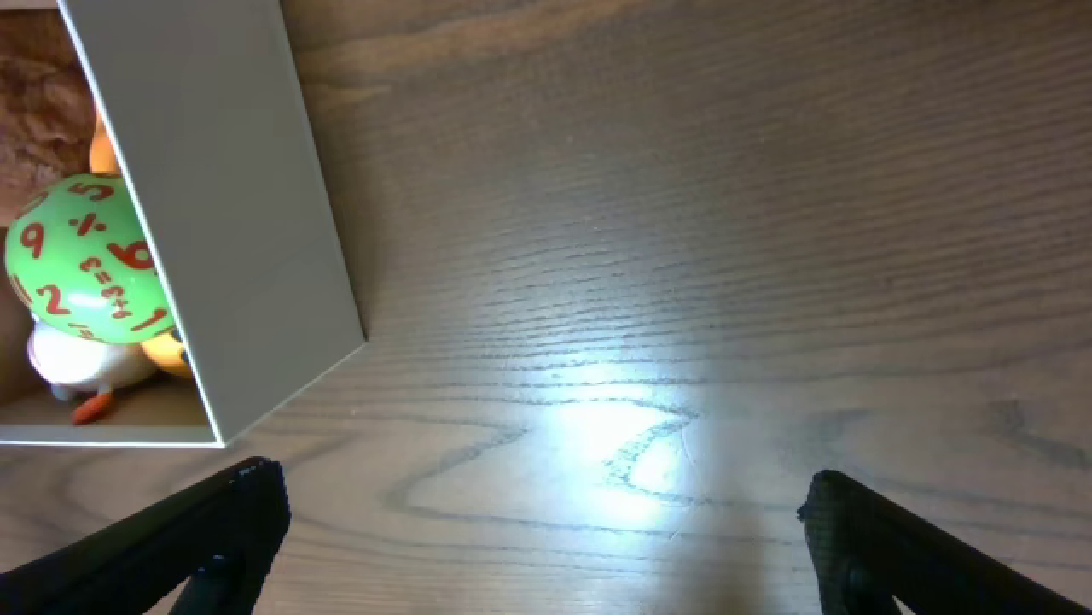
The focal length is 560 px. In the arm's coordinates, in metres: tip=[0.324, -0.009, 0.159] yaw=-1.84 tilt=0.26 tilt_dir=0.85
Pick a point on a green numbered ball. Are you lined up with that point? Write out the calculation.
Green numbered ball: at (77, 257)
Where the gripper would land: (631, 267)
Offset right in the image ≈ -0.189 m
Offset up in the image ≈ 0.017 m
Image right, in the arm's axes = (cos(yaw), sin(yaw)) = (cos(-1.84), sin(-1.84)) = (-0.266, -0.964)
Image up, in the arm's axes = (-sin(yaw), cos(yaw)) = (0.964, -0.266)
Move = offset right × image right + offset up × image up = -0.189 × (-0.266, -0.964) + 0.017 × (0.964, -0.266) = (0.067, 0.178) m
New position = tip + move = (0.324, -0.009) + (0.067, 0.178) = (0.391, 0.169) m
Distance to move = √(0.067² + 0.178²) = 0.190 m
Lined up (within 0.02 m)? 0.190 ≥ 0.02, so no
